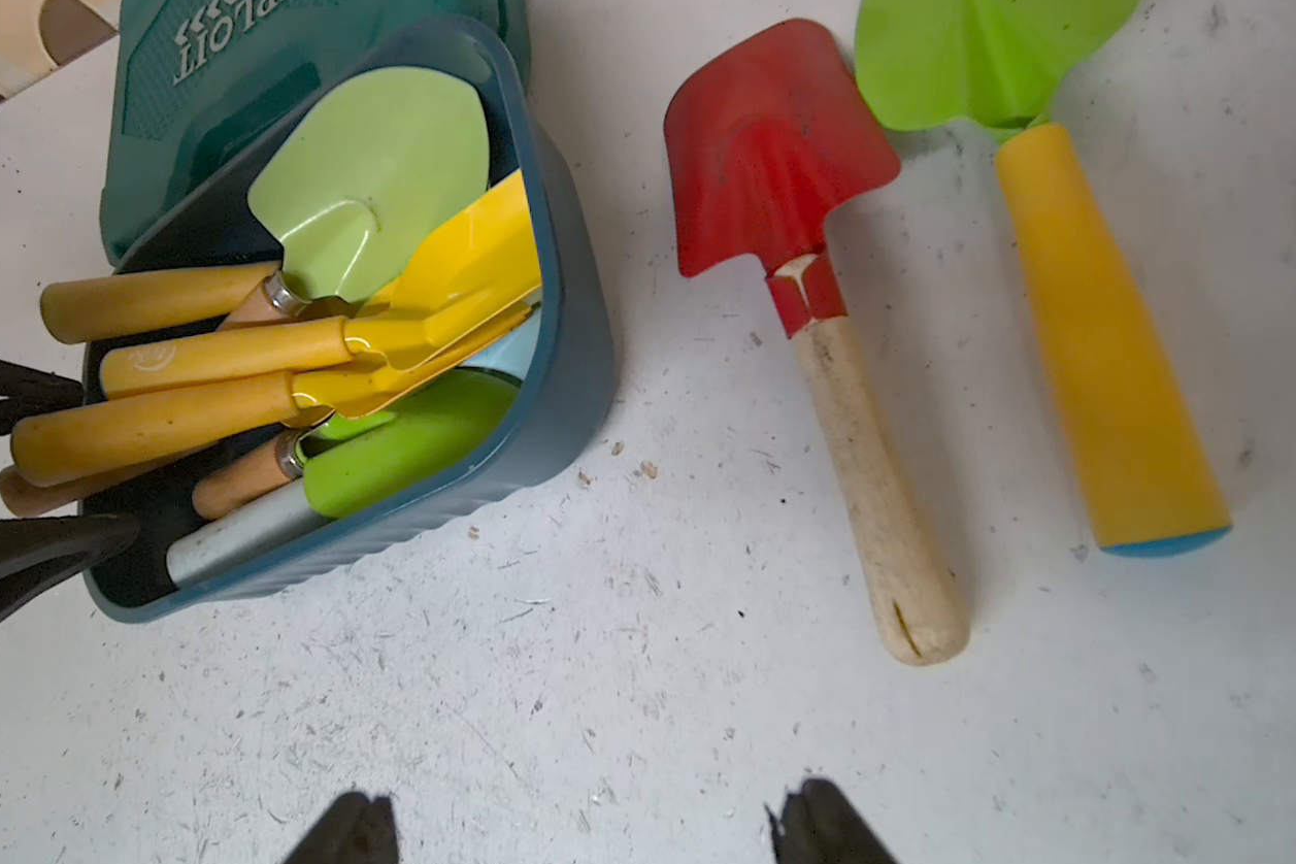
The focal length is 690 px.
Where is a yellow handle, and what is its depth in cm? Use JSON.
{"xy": [1148, 483], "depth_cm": 15.8}
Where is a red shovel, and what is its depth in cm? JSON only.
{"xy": [776, 143], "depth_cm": 21.5}
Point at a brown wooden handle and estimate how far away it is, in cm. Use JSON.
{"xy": [915, 598], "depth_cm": 17.8}
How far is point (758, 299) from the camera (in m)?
0.237
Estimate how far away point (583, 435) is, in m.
0.238
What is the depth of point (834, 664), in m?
0.204
